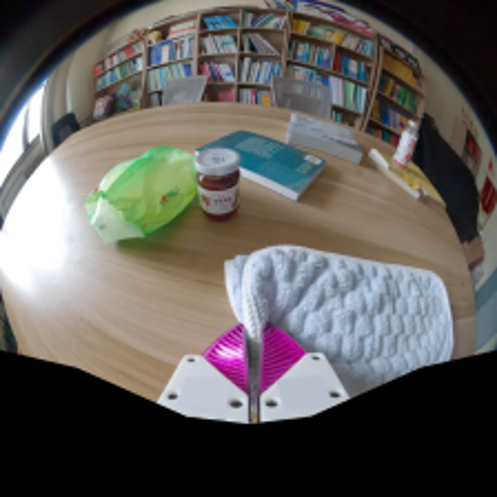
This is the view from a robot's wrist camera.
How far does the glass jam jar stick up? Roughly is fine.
Its top is 0.09 m up.
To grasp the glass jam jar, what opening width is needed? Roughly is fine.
0.05 m wide.
